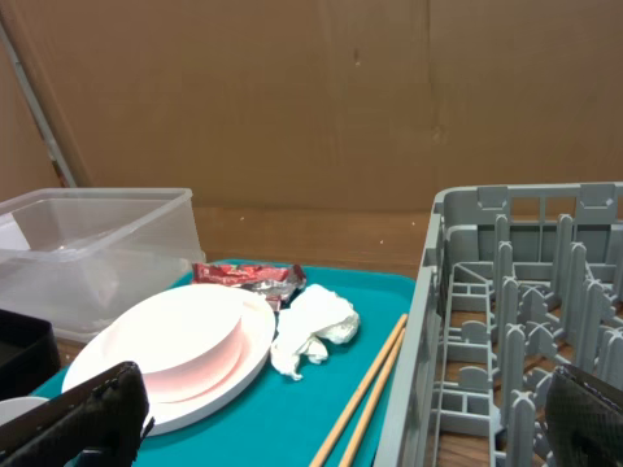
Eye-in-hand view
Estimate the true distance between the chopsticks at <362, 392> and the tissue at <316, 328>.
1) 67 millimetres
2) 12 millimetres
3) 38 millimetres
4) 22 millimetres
1
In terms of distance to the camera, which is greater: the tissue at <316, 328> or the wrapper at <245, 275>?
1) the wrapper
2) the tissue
1
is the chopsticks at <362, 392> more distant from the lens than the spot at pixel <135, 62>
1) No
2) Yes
1
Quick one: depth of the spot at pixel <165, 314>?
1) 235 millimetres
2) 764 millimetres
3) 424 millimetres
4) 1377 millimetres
3
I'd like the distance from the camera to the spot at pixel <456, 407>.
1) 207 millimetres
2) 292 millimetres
2
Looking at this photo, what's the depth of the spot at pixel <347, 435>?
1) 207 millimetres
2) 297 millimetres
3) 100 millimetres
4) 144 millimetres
2
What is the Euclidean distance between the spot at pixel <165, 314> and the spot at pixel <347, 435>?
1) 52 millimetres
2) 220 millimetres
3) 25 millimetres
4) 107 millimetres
2
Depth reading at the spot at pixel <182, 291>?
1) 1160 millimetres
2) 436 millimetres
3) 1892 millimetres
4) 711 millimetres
2
